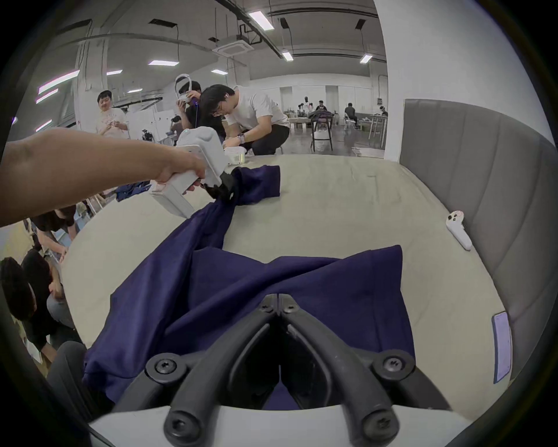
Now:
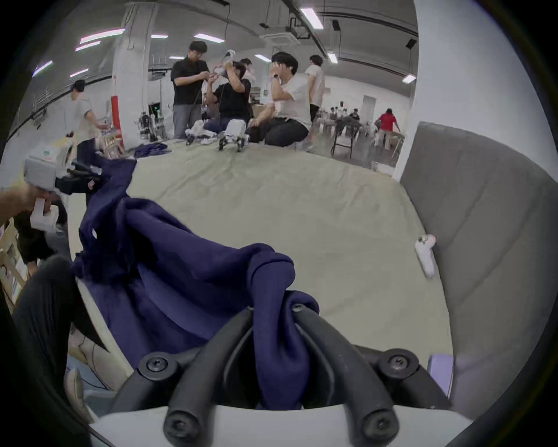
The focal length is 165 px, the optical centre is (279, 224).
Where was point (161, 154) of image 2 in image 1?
[146, 190]
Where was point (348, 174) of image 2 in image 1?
[353, 166]
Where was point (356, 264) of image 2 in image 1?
[415, 260]
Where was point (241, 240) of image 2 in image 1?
hidden
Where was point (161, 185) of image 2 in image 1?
[158, 228]
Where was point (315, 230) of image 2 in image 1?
[363, 237]
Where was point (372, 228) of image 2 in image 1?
[408, 218]
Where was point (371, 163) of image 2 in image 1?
[352, 150]
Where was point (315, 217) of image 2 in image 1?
[355, 222]
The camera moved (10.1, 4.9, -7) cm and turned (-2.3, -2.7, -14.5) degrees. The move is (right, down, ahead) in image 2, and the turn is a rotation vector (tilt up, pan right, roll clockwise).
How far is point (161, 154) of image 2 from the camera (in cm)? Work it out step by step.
Match in image 1: (146, 190)
Lens distortion: too large to triangulate
Depth ≈ 86.3 cm
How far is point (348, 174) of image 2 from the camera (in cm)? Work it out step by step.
Match in image 1: (353, 166)
Lens distortion: too large to triangulate
Depth ≈ 72.7 cm
